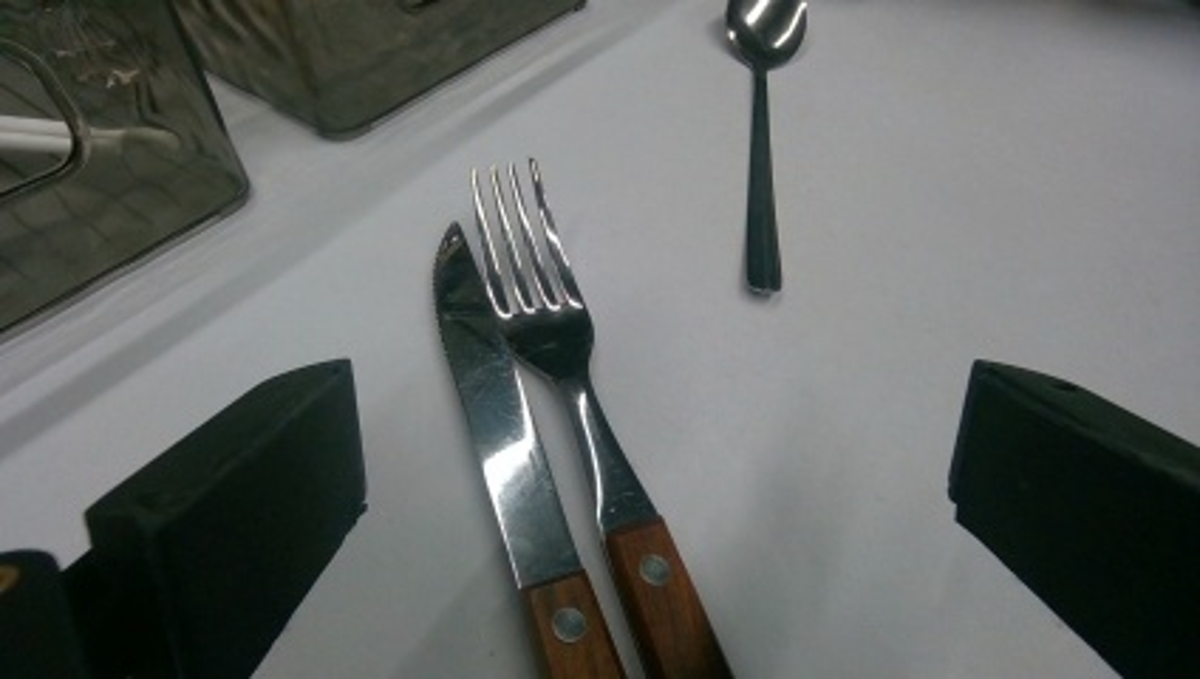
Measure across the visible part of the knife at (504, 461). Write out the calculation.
Actual size ≈ 1.4 cm
Edges: (483, 469), (542, 448)
Size in pixels = √((542 - 483)² + (469 - 448)²) = 63 px
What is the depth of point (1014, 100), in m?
0.262
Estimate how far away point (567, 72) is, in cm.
24.5
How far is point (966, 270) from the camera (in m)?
0.194
